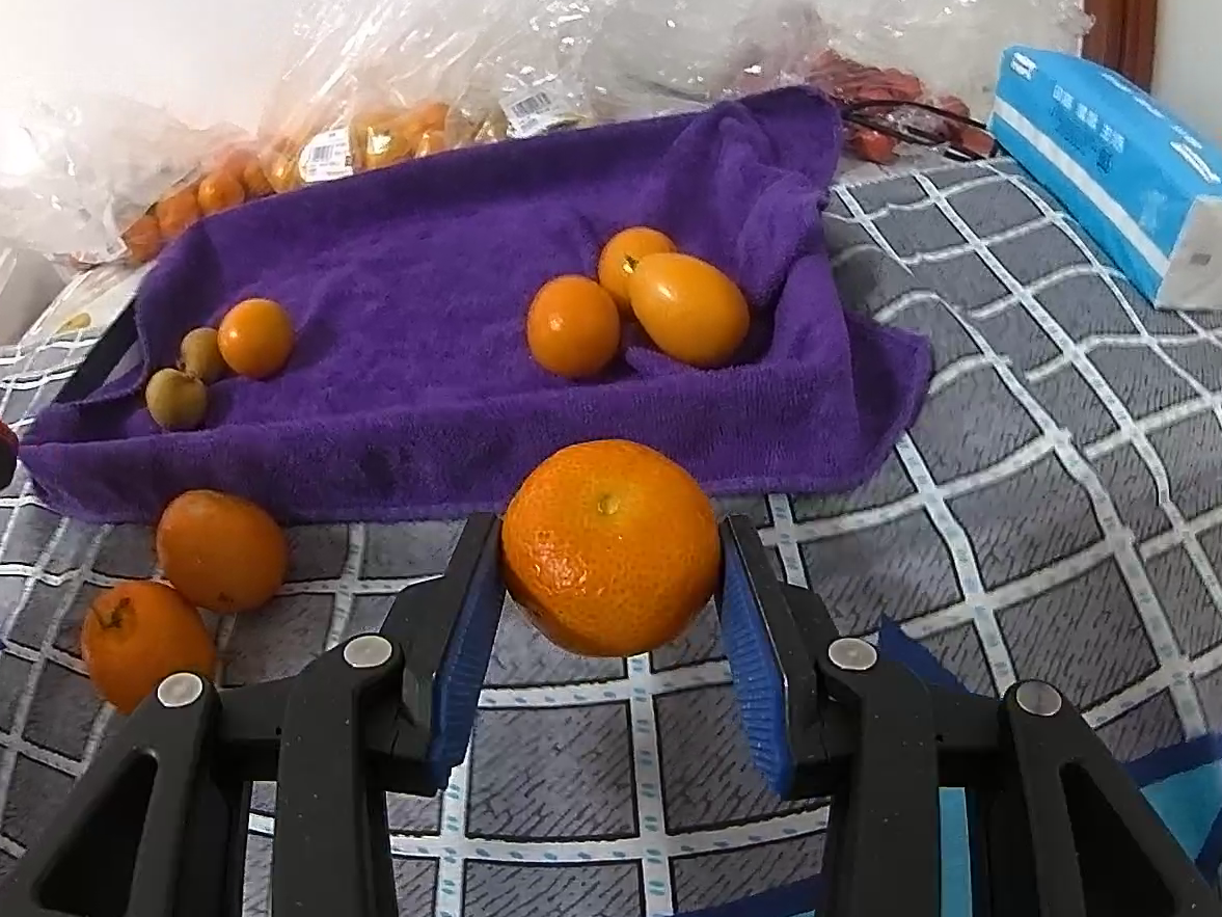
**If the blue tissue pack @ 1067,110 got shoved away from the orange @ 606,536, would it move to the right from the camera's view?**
Yes

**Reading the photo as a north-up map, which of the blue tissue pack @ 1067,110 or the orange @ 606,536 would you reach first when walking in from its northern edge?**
The blue tissue pack

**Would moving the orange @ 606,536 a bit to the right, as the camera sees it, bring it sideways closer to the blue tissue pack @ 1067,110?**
Yes

